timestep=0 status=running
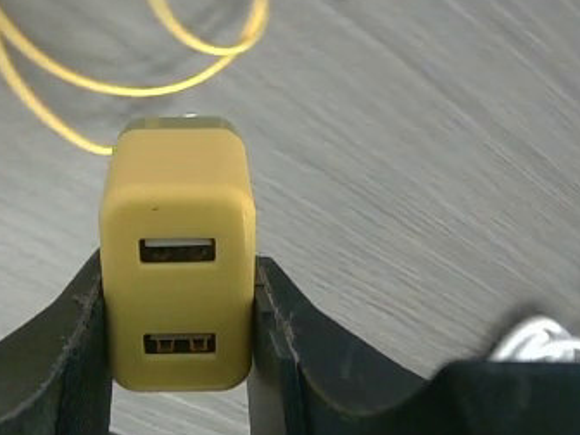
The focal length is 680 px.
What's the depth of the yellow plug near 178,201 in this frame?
108 millimetres.
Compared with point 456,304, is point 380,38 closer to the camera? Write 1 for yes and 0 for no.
1
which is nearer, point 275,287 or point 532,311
Point 275,287.
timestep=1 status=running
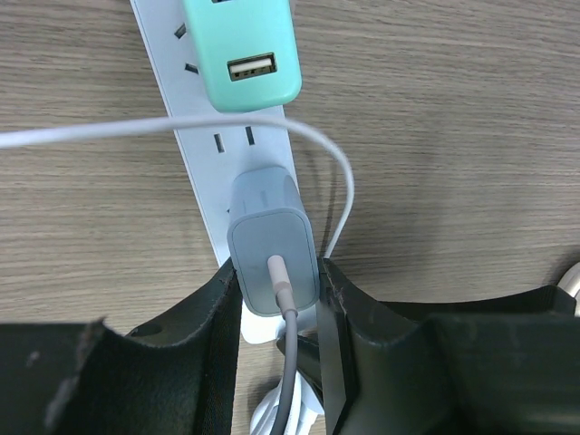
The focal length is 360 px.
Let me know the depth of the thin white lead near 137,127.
157 millimetres.
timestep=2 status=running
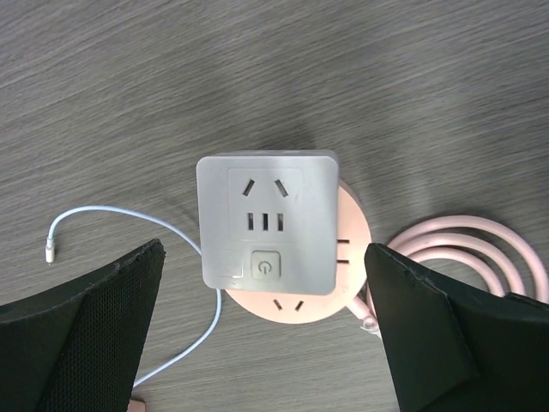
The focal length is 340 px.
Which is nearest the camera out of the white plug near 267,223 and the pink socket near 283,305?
The white plug.
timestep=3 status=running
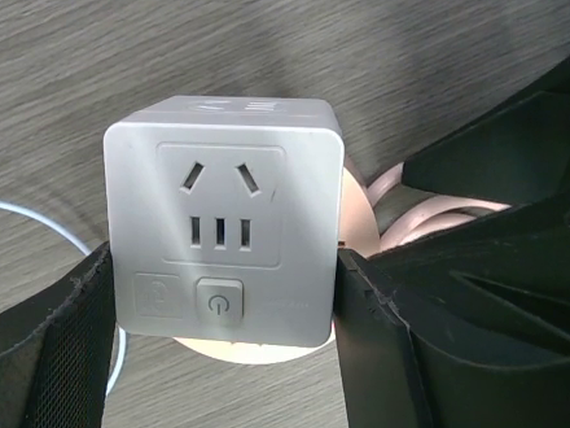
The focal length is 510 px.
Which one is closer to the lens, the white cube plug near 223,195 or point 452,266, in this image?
The white cube plug near 223,195.
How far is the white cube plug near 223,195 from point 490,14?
174 millimetres.
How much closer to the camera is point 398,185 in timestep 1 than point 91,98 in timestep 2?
33 millimetres.
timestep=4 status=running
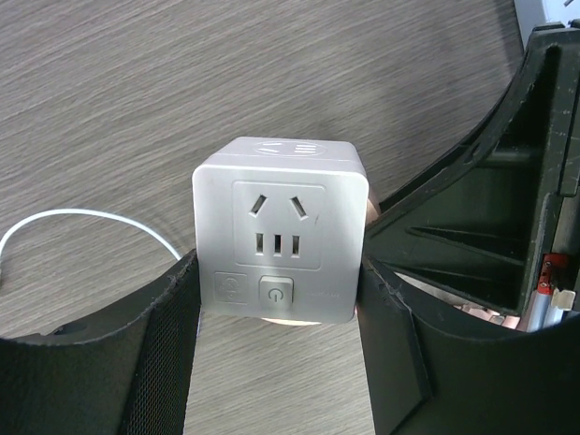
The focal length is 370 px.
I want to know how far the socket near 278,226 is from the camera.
126 millimetres.
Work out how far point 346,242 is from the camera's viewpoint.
125 millimetres.
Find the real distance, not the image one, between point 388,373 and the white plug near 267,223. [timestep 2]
178 millimetres.
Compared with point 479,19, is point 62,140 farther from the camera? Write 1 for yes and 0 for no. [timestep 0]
0
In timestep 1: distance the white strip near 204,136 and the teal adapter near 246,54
54 millimetres.
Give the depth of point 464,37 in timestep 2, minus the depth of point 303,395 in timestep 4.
-52 millimetres.
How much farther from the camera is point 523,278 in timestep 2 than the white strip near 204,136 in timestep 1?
76 millimetres.
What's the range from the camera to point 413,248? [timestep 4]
166 millimetres.
